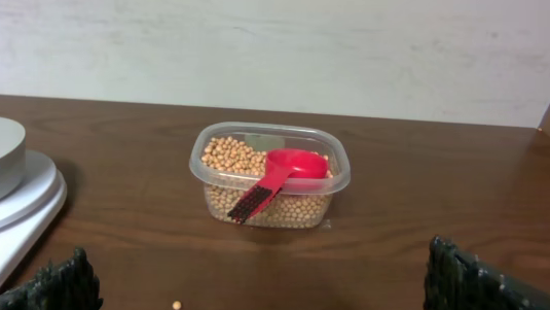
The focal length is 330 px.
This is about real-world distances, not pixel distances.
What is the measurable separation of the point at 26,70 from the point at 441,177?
27.31 inches

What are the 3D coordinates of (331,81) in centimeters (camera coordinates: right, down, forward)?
(9.9, -12.9, 60.2)

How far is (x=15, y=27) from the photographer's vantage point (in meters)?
0.52

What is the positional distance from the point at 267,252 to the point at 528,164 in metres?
0.46

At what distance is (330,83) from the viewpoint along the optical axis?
0.60m

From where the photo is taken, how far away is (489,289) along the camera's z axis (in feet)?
0.23

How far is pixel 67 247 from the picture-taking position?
0.976ft

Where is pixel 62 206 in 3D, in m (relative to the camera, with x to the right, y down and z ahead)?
(-0.231, 0.056, 0.344)

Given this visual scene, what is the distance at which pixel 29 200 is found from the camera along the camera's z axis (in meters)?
0.29

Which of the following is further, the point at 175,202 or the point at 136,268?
the point at 175,202

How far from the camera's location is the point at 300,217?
13.26 inches

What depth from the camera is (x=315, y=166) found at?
1.130 feet

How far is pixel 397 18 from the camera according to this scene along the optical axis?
1.825 ft

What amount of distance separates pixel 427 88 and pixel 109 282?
0.59m

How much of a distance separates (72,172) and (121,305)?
21.7cm

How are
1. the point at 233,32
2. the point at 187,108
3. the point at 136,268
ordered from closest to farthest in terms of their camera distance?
the point at 136,268 < the point at 233,32 < the point at 187,108

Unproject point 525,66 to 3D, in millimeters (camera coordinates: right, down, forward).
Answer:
(438, -155, 613)

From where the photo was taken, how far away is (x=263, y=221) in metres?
0.34

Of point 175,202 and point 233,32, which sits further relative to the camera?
point 233,32

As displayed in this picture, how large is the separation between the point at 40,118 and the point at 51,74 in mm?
99

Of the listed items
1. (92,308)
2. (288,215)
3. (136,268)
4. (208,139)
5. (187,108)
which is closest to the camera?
(92,308)

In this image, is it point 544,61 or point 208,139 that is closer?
point 208,139

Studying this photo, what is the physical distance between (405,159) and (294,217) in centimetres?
25.2
